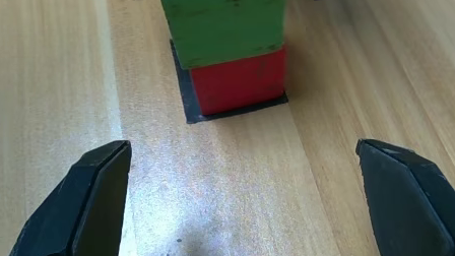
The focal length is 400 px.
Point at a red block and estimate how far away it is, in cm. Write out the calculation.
Position in the image: (230, 85)
Endpoints: (195, 93), (285, 72)
Apparent size = √((285 - 195)² + (93 - 72)²) = 92 px
True size ≈ 4.0 cm
Depth = focal length × true size / apparent size = 400 × 4.0 / 92 = 17.4 cm
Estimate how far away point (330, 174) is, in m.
0.170
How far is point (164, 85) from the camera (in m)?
0.203
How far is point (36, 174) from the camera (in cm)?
18.8
